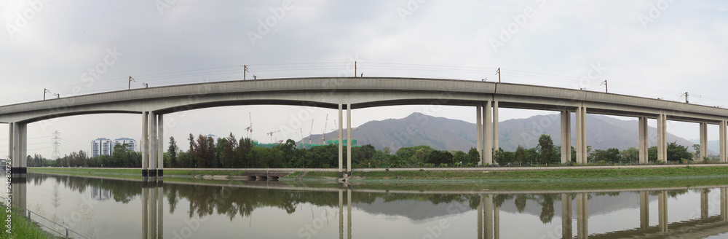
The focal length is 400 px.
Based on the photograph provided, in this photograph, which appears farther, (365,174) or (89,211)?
(365,174)

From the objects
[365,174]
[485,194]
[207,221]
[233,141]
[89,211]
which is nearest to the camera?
[207,221]

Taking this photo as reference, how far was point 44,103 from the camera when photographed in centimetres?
5412

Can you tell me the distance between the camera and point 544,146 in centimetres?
5084

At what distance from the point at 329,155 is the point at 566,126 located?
39.3 metres

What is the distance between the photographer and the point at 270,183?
39.4 m

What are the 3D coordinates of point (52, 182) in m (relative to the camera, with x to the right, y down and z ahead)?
(-35.48, 7.16, 45.34)

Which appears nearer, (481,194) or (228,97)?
(481,194)

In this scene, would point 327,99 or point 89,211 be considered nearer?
point 89,211

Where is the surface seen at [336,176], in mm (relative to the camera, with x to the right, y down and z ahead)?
(-2897, 6065, 42312)

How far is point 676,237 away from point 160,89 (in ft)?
157

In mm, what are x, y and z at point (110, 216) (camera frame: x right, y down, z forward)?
(-11534, 4385, 18125)

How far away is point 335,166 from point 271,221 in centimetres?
5394

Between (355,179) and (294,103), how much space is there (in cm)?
1199

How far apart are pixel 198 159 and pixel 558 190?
51571 mm

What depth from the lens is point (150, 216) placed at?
18.2 meters

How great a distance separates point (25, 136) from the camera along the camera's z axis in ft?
200

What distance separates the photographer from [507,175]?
1533 inches

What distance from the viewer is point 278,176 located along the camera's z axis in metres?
46.4

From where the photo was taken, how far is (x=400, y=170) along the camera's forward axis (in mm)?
41219

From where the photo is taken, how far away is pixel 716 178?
43375mm

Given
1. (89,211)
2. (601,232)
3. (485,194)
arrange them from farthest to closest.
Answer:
1. (485,194)
2. (89,211)
3. (601,232)

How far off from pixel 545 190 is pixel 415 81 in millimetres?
18358
